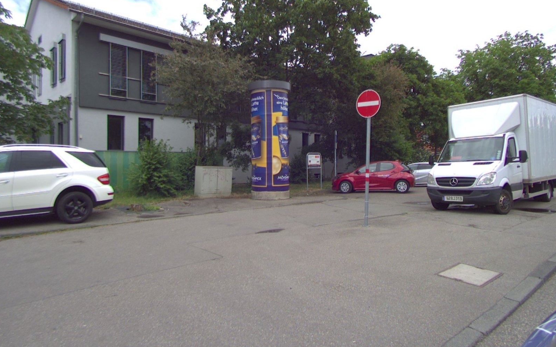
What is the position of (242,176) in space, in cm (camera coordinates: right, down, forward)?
(-223, 18, 2187)

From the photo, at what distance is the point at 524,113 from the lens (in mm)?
10534

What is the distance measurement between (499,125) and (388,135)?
12.3 m

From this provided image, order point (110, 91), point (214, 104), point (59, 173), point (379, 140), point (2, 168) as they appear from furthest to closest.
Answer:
point (379, 140) > point (110, 91) > point (214, 104) > point (59, 173) > point (2, 168)

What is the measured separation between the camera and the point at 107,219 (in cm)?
851

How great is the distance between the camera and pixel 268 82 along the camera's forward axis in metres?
12.1

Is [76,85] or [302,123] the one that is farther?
[302,123]

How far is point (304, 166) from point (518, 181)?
1221 centimetres

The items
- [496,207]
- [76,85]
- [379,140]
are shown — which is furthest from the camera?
[379,140]

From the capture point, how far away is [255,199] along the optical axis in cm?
1218

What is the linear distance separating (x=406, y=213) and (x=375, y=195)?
18.1 ft

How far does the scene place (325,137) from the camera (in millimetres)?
24685

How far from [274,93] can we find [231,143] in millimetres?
5665

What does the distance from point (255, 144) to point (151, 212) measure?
14.6 ft

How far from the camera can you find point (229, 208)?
10.6 meters

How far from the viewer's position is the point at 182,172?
48.4ft

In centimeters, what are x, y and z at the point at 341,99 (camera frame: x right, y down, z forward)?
(356, -402, 1928)

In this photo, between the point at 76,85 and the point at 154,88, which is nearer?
the point at 76,85

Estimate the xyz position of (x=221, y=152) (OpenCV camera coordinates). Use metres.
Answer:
(-2.83, -1.03, 17.10)

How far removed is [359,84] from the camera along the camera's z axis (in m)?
19.0

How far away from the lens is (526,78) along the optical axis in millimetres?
39630

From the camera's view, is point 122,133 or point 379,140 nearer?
point 122,133

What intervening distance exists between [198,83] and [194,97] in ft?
2.00
